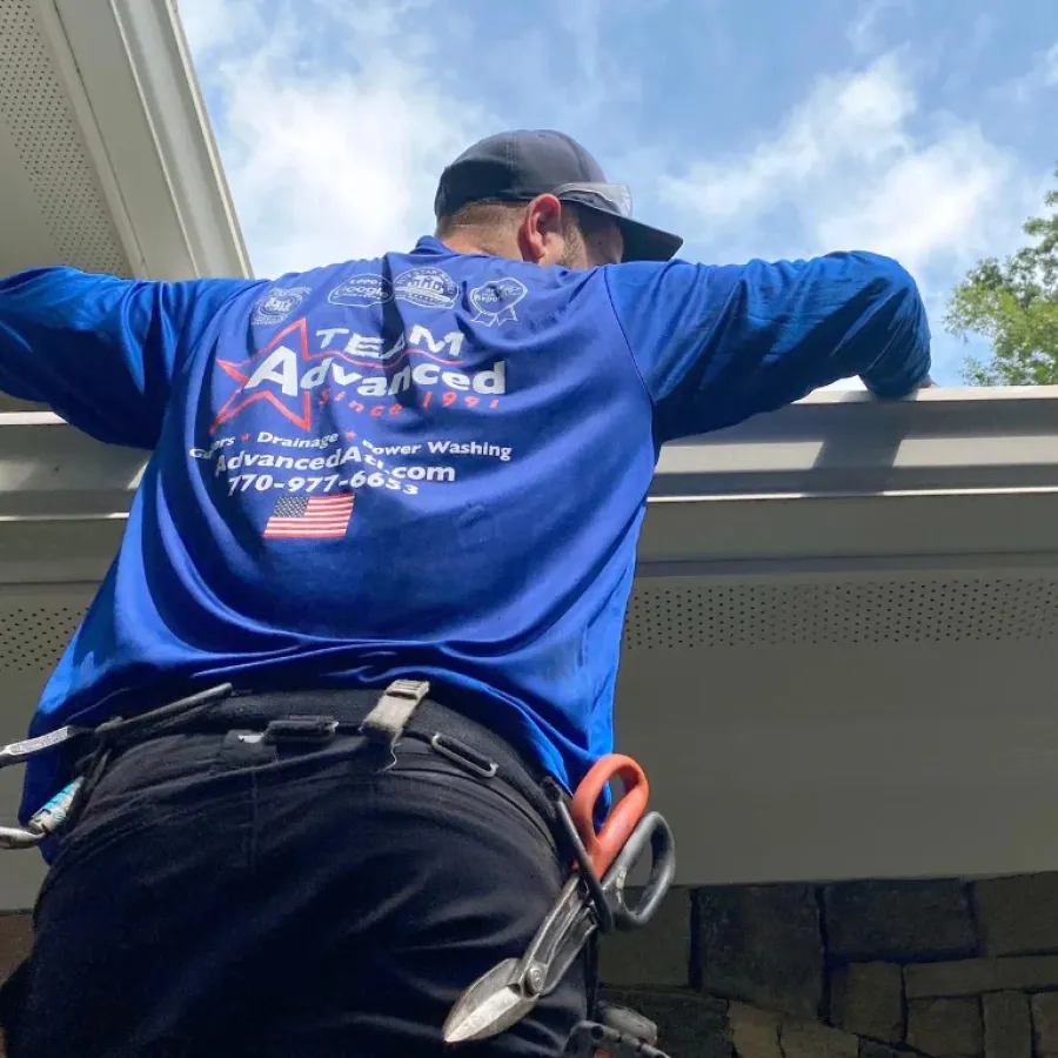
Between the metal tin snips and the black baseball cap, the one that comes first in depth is the metal tin snips.
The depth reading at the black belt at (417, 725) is 1.44m.
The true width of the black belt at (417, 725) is 0.04m.
